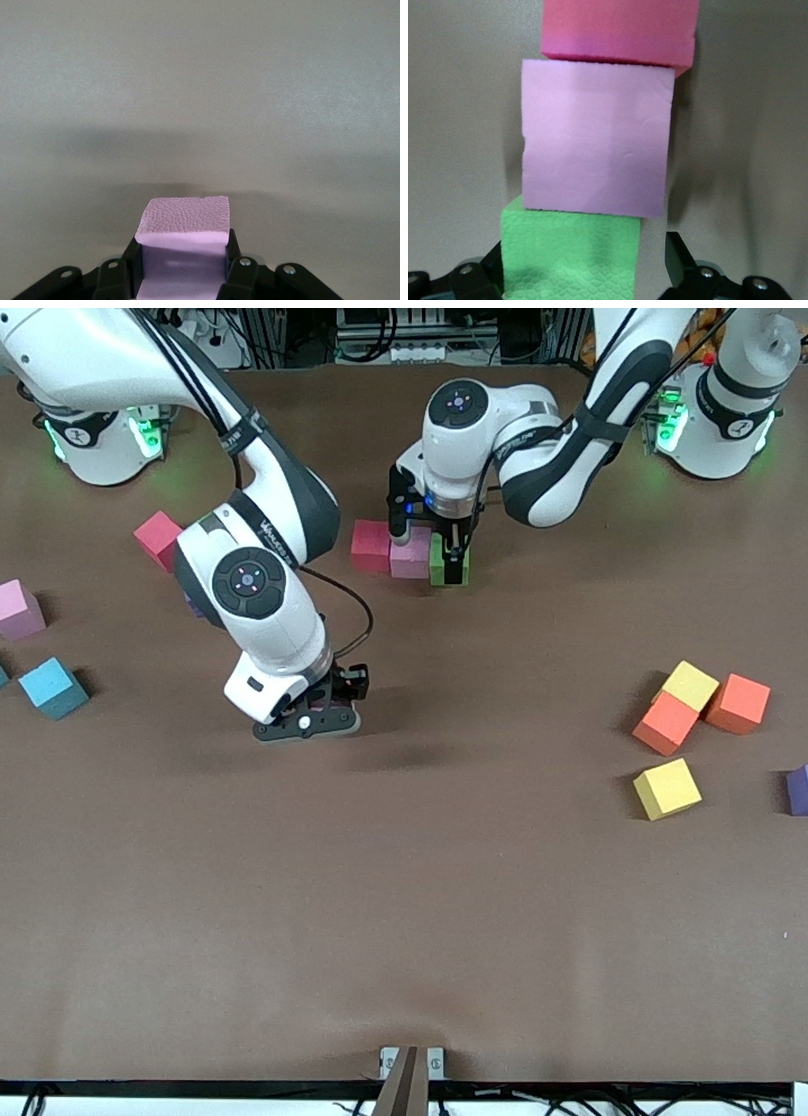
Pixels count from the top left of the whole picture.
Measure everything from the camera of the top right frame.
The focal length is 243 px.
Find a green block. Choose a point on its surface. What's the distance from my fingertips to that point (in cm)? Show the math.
Where the fingertips would meet: at (594, 244), depth ≈ 16.4 cm
Green block: at (571, 256), depth ≈ 10.6 cm
Forward = object depth − fingertip depth = 10.6 − 16.4 = -5.8 cm
Right of the fingertips ≈ -0.7 cm
Down from the fingertips ≈ -1.7 cm
Straight-line distance = √(forward² + right² + down²) = √((-5.8)² + (-0.7)² + (-1.7)²) = 6.1 cm
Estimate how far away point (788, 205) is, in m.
0.16
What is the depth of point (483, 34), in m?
0.14
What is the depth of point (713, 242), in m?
0.17
